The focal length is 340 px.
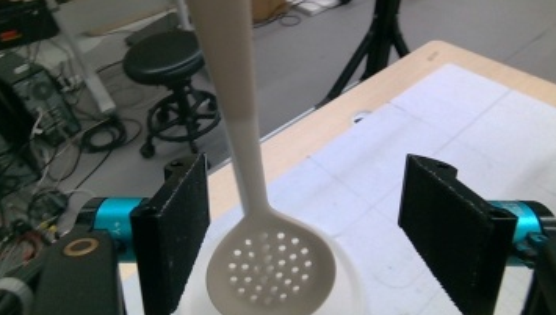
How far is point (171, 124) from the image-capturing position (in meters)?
1.45

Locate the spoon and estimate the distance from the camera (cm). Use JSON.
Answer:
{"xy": [268, 267], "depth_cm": 21.8}

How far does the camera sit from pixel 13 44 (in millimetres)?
2175

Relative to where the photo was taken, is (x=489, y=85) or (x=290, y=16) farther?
(x=290, y=16)

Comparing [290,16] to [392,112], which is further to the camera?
[290,16]

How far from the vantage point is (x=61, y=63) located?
6.416ft

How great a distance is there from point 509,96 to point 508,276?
373 mm

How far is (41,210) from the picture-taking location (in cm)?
126.7

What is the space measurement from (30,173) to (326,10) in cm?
203.3

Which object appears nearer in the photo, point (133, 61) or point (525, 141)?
point (525, 141)

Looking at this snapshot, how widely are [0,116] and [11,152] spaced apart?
0.471ft

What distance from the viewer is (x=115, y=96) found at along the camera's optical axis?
5.903ft

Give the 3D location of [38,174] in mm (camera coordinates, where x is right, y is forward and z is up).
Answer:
(-981, 1357, -71)

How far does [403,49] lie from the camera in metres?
1.60

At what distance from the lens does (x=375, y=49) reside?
5.237 feet

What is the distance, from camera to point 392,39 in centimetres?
156.9

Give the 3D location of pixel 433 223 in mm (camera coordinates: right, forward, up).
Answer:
(42, 92, -18)

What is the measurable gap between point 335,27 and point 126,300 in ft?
7.12
